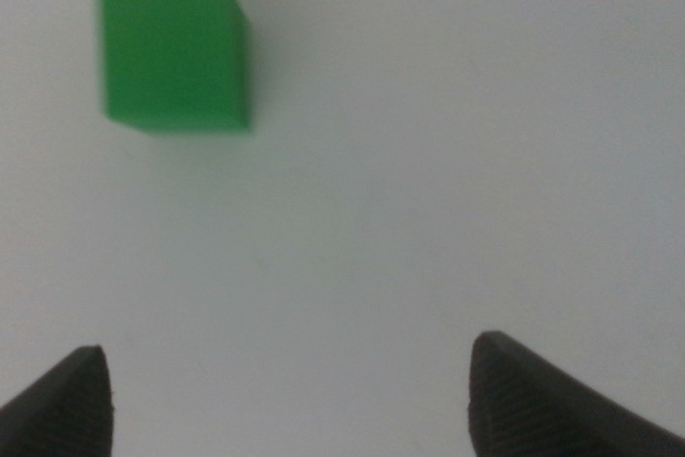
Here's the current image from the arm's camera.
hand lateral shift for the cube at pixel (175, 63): left by 4 cm
